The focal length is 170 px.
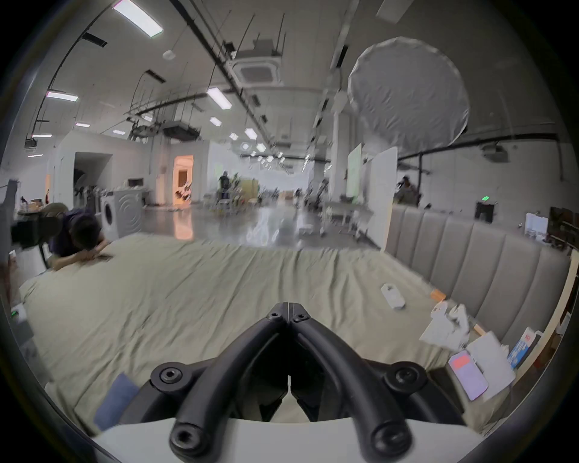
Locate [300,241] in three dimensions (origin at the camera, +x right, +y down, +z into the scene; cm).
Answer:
(18.9, 16.8, 291.5)

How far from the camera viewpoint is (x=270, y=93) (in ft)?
17.543

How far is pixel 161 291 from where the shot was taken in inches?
18.33

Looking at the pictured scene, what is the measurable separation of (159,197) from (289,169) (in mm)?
5929

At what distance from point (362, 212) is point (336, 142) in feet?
10.204

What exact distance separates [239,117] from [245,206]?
13.223ft

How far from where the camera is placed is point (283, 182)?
279.76 inches

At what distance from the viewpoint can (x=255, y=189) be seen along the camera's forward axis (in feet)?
22.516

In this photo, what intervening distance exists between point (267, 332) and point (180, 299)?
53.4 cm

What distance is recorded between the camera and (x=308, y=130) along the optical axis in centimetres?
683.4

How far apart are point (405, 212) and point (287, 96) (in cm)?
700.4

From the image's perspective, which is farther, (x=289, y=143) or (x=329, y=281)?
(x=289, y=143)

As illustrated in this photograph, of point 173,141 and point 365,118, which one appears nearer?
point 365,118

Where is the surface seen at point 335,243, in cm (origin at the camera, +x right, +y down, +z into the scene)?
(79.6, 19.8, 292.8)

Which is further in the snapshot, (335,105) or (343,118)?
(343,118)

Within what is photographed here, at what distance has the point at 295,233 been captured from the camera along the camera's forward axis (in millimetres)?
3476

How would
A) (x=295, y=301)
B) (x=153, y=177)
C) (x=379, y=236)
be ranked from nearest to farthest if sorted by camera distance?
(x=295, y=301), (x=379, y=236), (x=153, y=177)

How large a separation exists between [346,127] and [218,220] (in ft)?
17.662

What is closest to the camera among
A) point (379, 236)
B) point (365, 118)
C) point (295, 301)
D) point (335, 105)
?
point (295, 301)

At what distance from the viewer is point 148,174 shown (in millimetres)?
5430

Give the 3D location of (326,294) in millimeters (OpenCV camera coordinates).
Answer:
(130, 221, 570)

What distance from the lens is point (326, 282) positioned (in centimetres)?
65.5

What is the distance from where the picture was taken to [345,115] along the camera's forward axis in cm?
514.8
